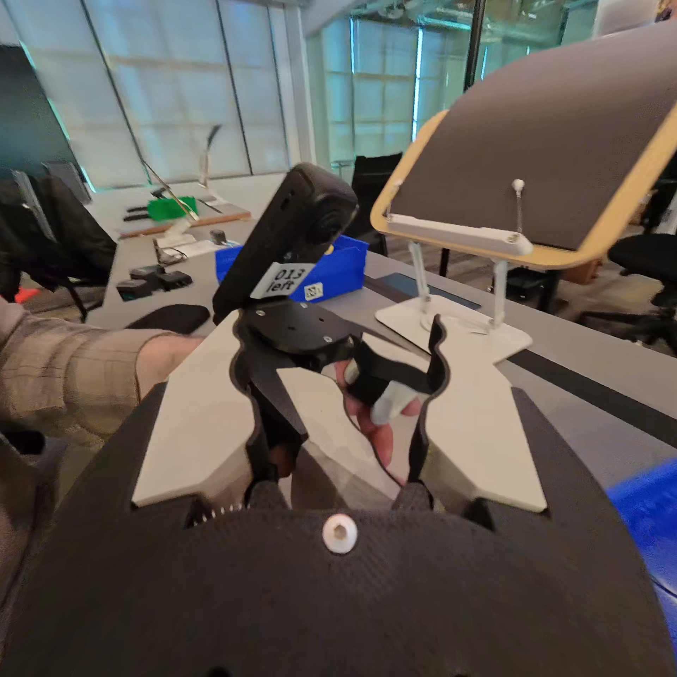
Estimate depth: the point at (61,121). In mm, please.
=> Approximately 3509 millimetres.
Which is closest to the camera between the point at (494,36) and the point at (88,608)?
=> Going with the point at (88,608).
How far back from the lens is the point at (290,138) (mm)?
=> Roughly 4913 millimetres.
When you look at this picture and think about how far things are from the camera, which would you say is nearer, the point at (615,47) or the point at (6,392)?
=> It looks like the point at (6,392) is nearer.
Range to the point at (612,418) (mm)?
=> I'd say 318 millimetres.
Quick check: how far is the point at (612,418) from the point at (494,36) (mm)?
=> About 6598 millimetres apart.
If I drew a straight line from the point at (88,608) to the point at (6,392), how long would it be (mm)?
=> Roughly 287 millimetres.
